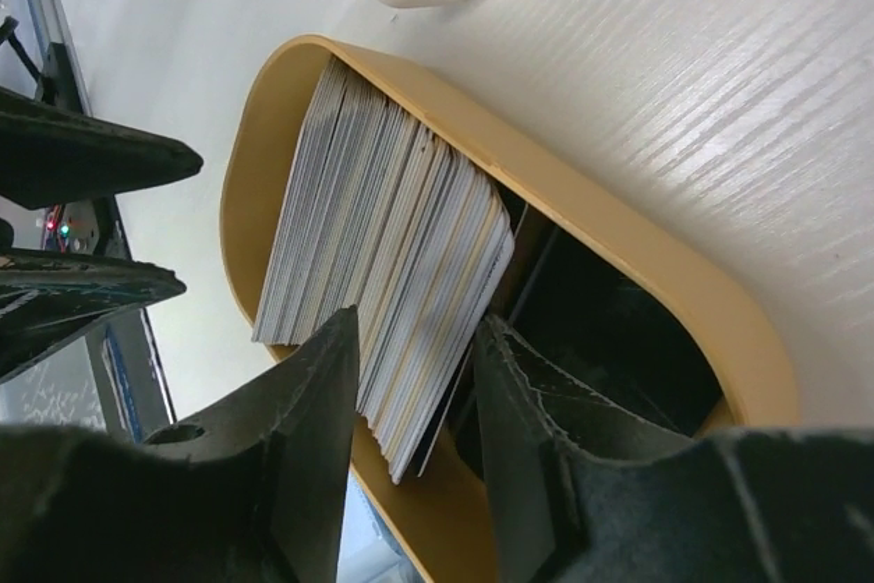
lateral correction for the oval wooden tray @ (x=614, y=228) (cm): right 4.4
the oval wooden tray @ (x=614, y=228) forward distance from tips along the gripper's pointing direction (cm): 0.5
